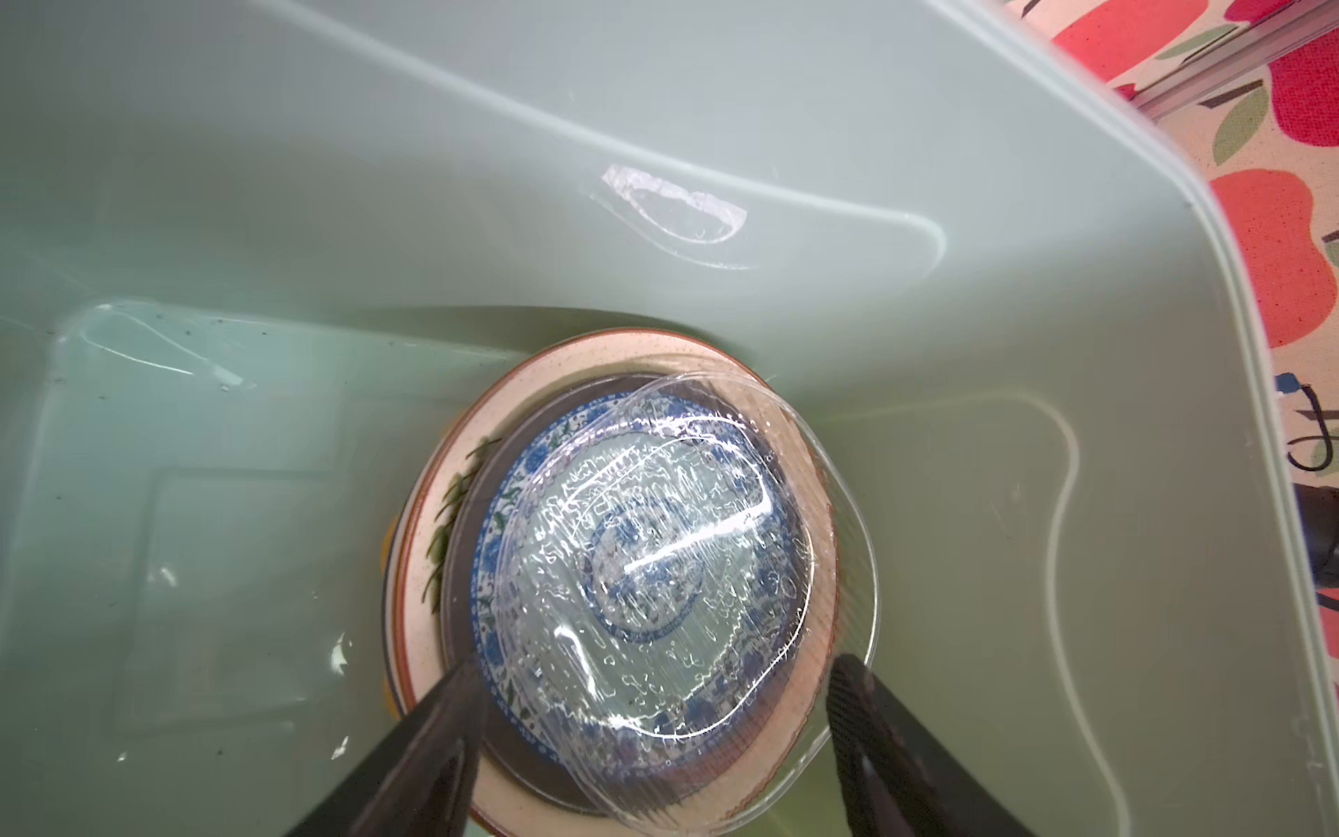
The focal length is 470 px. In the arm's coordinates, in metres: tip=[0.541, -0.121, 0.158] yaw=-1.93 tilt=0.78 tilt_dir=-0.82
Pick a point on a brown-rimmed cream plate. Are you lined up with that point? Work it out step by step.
Brown-rimmed cream plate: pixel (472, 429)
Where the gripper would land if lowered straight down: (555, 605)
Offset right in the image ≈ -0.035 m
Offset up in the image ≈ 0.059 m
Image right, in the arm's axes = (cos(yaw), sin(yaw)) = (cos(-1.93), sin(-1.93)) = (-0.352, -0.936)
Image up, in the arm's axes = (-sin(yaw), cos(yaw)) = (0.936, -0.352)
Move = offset right × image right + offset up × image up = -0.035 × (-0.352, -0.936) + 0.059 × (0.936, -0.352) = (0.068, 0.012) m
New position = tip + move = (0.541, -0.121) + (0.068, 0.012) = (0.609, -0.109) m
Distance to move = √(0.068² + 0.012²) = 0.069 m
Lined up (within 0.02 m)? 0.069 ≥ 0.02, so no
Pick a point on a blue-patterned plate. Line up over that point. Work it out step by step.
Blue-patterned plate: pixel (485, 572)
Where the gripper would land if lowered straight down: (555, 605)
Offset right in the image ≈ -0.026 m
Offset up in the image ≈ 0.014 m
Image right, in the arm's axes = (cos(yaw), sin(yaw)) = (cos(-1.93), sin(-1.93)) = (-0.352, -0.936)
Image up, in the arm's axes = (-sin(yaw), cos(yaw)) = (0.936, -0.352)
Move = offset right × image right + offset up × image up = -0.026 × (-0.352, -0.936) + 0.014 × (0.936, -0.352) = (0.022, 0.019) m
New position = tip + move = (0.541, -0.121) + (0.022, 0.019) = (0.563, -0.102) m
Distance to move = √(0.022² + 0.019²) = 0.029 m
Lined up before moving (within 0.02 m)? 0.029 ≥ 0.02, so no
